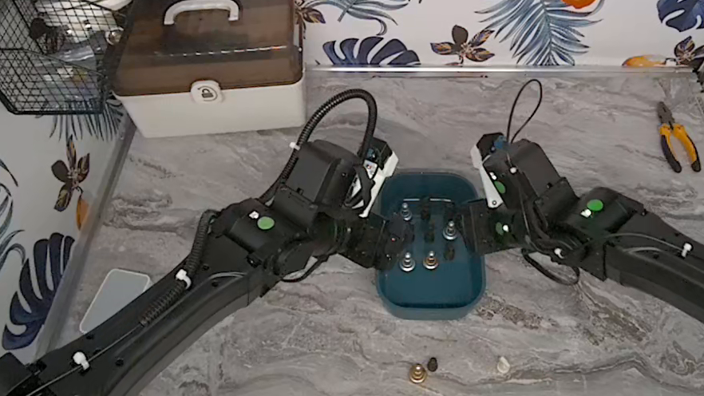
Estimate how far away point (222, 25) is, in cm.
104.6
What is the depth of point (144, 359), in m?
0.457
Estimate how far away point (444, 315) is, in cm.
92.0
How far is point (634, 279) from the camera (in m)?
0.556
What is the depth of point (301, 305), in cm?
92.8
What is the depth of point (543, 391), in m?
0.848
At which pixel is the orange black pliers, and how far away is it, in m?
(670, 132), 1.134 m
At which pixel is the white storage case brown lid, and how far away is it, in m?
(204, 59), 1.041 m
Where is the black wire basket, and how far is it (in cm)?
(41, 23), 85.3 cm
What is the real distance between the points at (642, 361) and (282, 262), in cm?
60.2
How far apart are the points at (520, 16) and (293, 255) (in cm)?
79.0
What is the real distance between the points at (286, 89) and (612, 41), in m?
0.676
